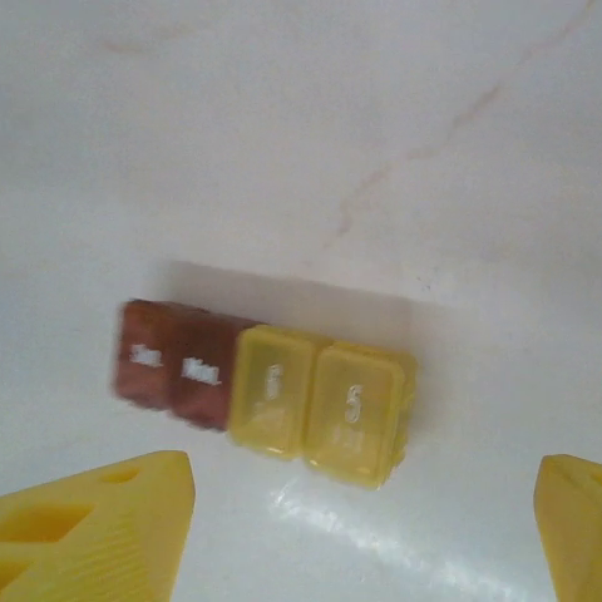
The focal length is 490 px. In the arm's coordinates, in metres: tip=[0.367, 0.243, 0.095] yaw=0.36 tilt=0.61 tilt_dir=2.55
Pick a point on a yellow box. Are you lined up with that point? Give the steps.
Yellow box: pixel (364, 388)
Going straight down, the gripper lands at: (450, 406)
Gap right in the picture: about -0.022 m
Gap up in the picture: about 0.008 m
Picture right, in the arm's axes = (cos(yaw), sin(yaw)) = (cos(0.36), sin(0.36)) = (0.936, 0.352)
Picture up, in the arm's axes = (-sin(yaw), cos(yaw)) = (-0.352, 0.936)
Move = gap right * picture right + gap up * picture up = -0.022 * (0.936, 0.352) + 0.008 * (-0.352, 0.936) = (-0.023, 0.000) m
Target = tip + move = (0.367, 0.243) + (-0.023, 0.000) = (0.344, 0.243) m
Distance to move = sqrt((-0.023)^2 + 0.000^2) = 0.023 m
Lined up (within 0.02 m)? 0.023 >= 0.02, so no
